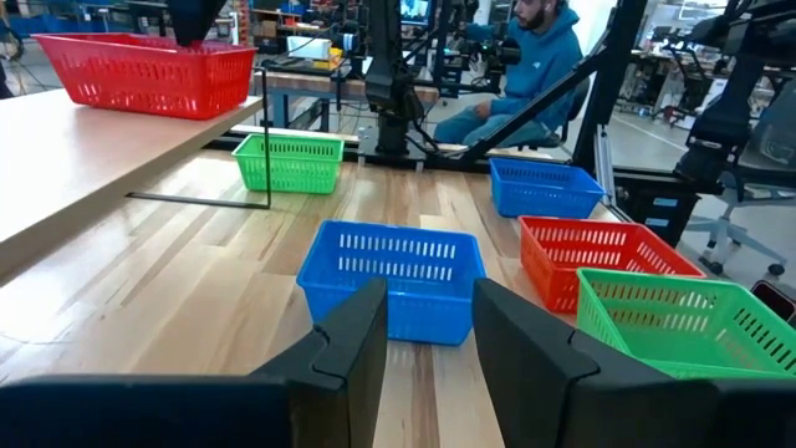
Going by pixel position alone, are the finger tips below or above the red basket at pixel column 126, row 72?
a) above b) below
b) below

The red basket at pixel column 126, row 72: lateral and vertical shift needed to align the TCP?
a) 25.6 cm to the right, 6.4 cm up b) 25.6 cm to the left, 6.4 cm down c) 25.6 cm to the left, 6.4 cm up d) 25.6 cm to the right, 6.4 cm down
c) 25.6 cm to the left, 6.4 cm up

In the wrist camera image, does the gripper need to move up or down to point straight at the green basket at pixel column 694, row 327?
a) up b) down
b) down

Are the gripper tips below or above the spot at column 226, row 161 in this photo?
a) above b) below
b) below

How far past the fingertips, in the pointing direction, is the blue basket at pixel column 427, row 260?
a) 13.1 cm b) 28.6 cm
b) 28.6 cm

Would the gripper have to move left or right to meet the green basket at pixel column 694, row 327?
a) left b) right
b) right

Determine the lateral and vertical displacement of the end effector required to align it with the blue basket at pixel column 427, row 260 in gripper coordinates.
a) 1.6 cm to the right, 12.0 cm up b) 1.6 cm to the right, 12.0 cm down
b) 1.6 cm to the right, 12.0 cm down

